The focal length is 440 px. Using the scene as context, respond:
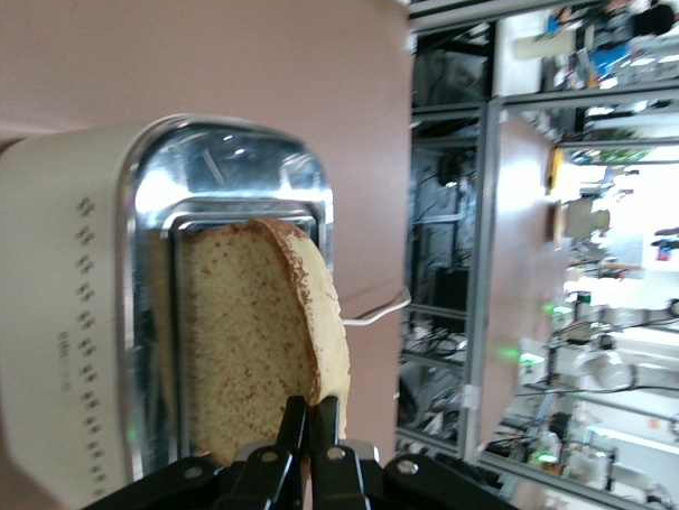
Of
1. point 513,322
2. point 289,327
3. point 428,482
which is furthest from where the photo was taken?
point 513,322

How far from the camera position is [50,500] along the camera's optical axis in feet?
1.086

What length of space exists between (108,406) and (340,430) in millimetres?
117

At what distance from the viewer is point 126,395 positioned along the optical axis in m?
0.191

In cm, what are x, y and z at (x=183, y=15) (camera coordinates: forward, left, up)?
(39.6, 14.2, 21.8)

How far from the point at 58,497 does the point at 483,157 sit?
1.351 metres

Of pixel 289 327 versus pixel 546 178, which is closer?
pixel 289 327

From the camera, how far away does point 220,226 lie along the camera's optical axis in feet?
0.664

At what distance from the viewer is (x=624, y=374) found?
1.763 metres

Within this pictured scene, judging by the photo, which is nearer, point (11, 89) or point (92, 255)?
point (92, 255)

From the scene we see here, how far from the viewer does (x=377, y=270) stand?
740 mm

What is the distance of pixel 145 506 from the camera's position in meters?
0.095

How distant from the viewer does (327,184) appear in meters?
0.295

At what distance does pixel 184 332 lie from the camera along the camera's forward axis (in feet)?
0.675

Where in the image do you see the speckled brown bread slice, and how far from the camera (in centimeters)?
(254, 333), 18.4 centimeters

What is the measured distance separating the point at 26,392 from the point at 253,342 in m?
0.171

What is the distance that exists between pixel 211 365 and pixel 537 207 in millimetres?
2057

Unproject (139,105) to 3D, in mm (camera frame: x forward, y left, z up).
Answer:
(367, 169, 126)
